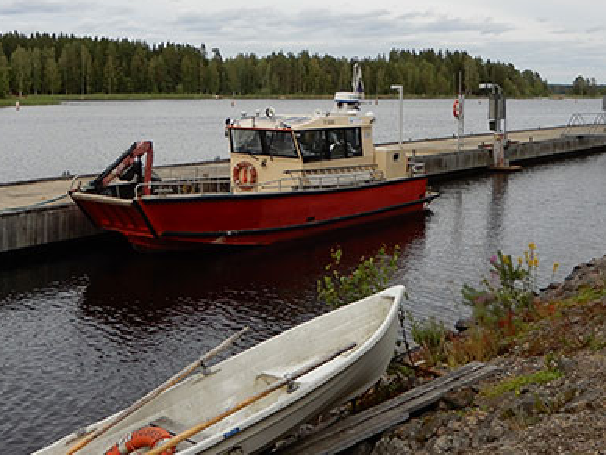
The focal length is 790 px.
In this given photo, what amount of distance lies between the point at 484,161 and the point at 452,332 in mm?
31409

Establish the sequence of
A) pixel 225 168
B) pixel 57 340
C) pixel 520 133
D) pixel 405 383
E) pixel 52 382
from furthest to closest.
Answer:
pixel 520 133 → pixel 225 168 → pixel 57 340 → pixel 52 382 → pixel 405 383

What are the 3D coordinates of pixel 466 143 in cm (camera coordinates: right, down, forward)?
(1056, -549, 5093)

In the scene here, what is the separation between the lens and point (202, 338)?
16.0m

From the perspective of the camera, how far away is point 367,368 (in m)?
9.22

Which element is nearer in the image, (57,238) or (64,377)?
(64,377)

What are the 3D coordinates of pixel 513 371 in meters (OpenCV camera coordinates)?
(2.54, 1.72, 9.76)

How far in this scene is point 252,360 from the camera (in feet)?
32.0

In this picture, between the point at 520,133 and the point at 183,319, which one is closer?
the point at 183,319

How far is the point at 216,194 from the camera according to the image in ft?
74.5

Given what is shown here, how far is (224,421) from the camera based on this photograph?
27.7ft

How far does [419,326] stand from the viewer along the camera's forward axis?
46.3 feet

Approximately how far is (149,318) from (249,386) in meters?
8.58

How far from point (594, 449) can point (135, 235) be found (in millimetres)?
17432

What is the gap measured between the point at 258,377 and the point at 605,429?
3.87 m

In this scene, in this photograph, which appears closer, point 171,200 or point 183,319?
point 183,319

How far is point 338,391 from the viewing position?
8.92 m

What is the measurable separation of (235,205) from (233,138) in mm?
2936

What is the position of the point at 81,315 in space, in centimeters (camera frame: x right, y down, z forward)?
(-493, 193, 1771)

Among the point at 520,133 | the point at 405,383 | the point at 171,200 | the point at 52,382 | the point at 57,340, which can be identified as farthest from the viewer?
the point at 520,133

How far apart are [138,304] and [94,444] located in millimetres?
10395

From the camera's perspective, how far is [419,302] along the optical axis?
1841 centimetres

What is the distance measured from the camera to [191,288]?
20.0 metres
